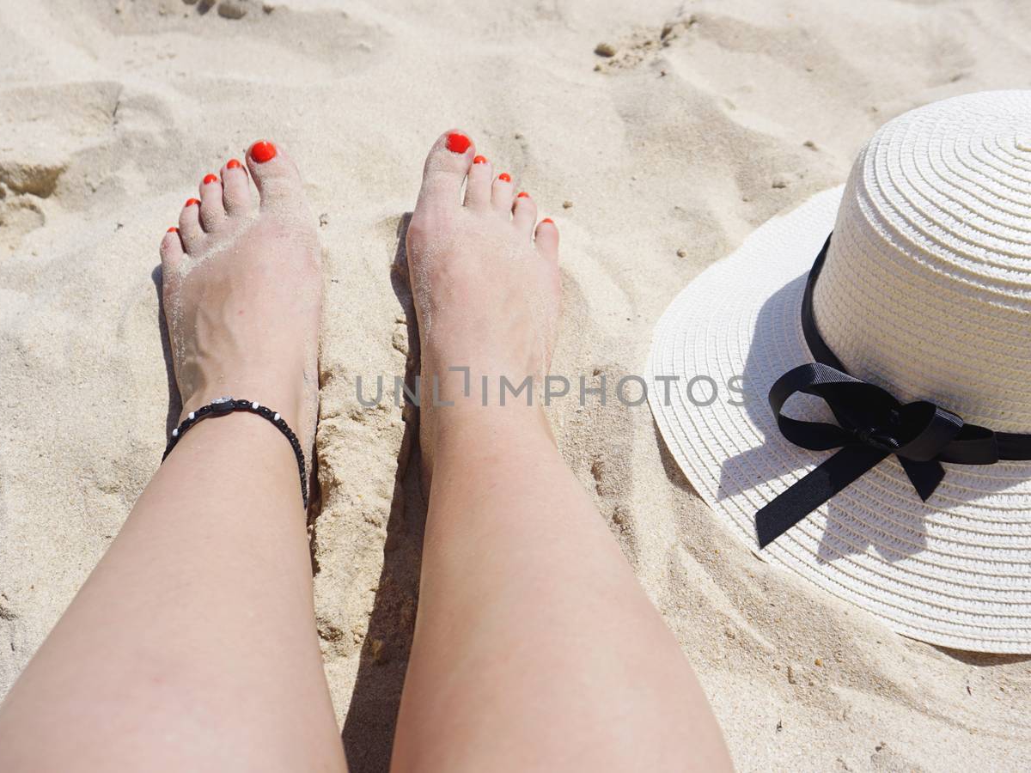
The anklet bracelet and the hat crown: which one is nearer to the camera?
hat crown
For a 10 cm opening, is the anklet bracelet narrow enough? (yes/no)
Yes.
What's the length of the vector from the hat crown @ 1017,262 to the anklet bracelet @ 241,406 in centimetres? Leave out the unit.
40.1
